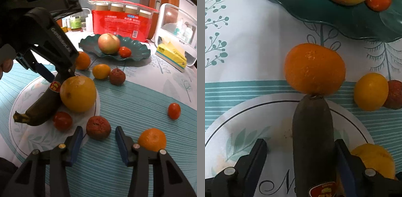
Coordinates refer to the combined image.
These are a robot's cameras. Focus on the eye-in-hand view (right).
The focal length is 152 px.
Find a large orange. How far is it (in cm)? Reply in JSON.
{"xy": [314, 69], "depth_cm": 9.3}
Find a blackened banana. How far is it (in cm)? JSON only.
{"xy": [313, 159], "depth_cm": 9.6}
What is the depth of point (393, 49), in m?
0.151
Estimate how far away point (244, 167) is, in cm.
8.1
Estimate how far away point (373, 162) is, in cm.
9.8
